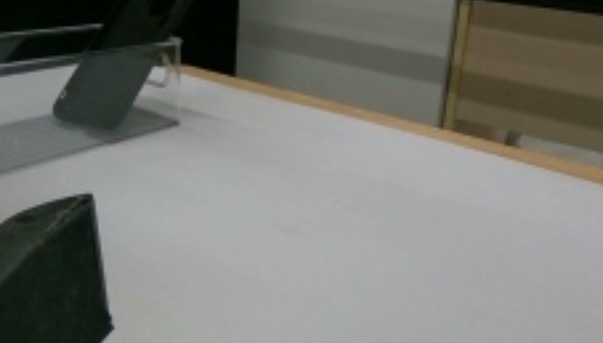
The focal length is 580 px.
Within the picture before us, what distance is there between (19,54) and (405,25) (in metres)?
1.264

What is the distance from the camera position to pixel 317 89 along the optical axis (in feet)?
5.999

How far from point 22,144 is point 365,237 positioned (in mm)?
247

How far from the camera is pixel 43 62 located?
397 millimetres

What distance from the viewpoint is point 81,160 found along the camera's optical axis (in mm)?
430

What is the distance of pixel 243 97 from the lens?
0.610 metres

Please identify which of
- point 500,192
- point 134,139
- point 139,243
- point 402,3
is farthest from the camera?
point 402,3

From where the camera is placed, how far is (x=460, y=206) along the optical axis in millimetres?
383

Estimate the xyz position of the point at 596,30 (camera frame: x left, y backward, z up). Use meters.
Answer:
(-0.697, -1.333, 0.333)

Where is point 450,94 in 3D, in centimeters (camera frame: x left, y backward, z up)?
(-41.4, -158.8, 21.3)

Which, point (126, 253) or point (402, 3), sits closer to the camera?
point (126, 253)

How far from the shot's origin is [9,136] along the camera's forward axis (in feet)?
1.304

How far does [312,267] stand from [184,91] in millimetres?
368

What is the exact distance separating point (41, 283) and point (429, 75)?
1.582 metres

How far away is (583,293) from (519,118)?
1.310 meters

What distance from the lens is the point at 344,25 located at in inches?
66.80

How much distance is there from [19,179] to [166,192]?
99 mm

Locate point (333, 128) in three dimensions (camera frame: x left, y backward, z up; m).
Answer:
(-0.030, -0.522, 0.038)

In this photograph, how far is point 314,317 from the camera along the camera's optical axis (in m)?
0.265

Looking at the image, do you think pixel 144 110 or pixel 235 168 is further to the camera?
pixel 144 110

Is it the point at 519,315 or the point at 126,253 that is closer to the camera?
the point at 519,315

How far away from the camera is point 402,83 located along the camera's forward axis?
1.643 meters

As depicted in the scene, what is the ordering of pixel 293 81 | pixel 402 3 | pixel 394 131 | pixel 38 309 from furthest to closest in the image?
pixel 293 81 > pixel 402 3 > pixel 394 131 > pixel 38 309
